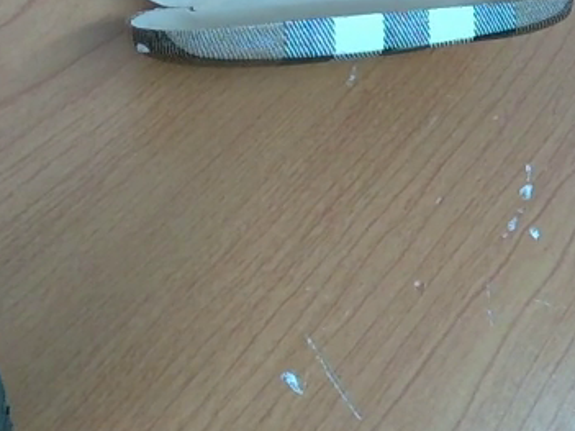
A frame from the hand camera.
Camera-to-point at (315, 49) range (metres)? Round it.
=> Relative to the camera, the point at (315, 49) sits at a depth of 0.19 metres.
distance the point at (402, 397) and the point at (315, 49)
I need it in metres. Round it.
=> The vector from the point at (402, 397) to the point at (315, 49) has a length of 0.11 metres.
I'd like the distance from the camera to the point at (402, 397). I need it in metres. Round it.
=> The estimated depth of the point at (402, 397) from the camera is 0.21 metres.
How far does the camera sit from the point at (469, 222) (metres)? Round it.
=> The depth of the point at (469, 222) is 0.23 metres.
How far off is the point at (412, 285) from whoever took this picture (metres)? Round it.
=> In camera coordinates, the point at (412, 285) has a depth of 0.22 metres.
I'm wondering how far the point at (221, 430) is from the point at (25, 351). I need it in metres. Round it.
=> The actual distance between the point at (25, 351) and the point at (221, 430) is close to 0.06 metres.
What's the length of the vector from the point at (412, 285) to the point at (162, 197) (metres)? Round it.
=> The actual distance between the point at (412, 285) and the point at (162, 197) is close to 0.09 metres.
